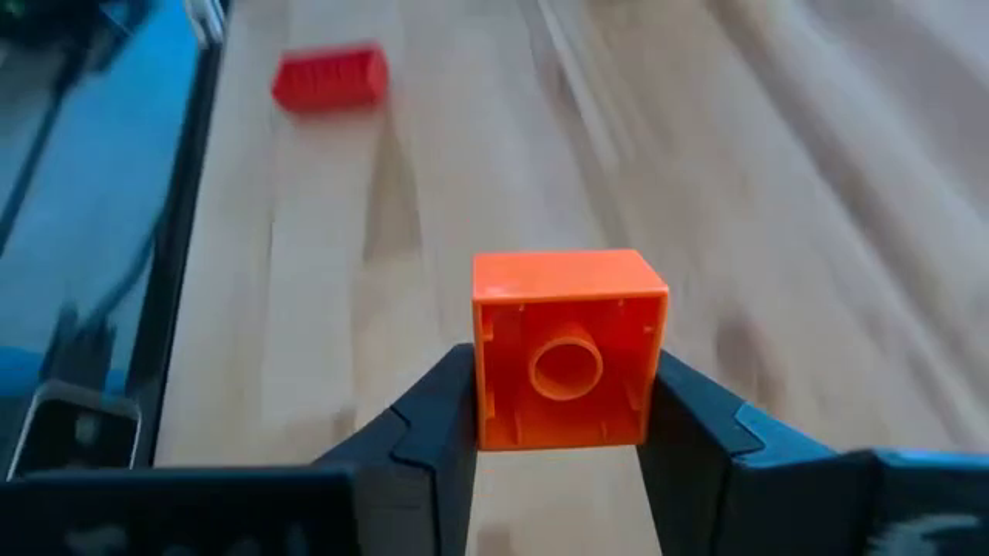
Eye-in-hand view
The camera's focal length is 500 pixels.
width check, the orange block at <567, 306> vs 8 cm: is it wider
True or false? False
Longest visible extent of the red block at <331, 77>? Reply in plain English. Maybe 6.6 cm.
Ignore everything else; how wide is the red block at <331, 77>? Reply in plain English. It measures about 3.5 cm.
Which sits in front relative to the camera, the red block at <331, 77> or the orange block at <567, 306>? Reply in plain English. Should be the orange block.
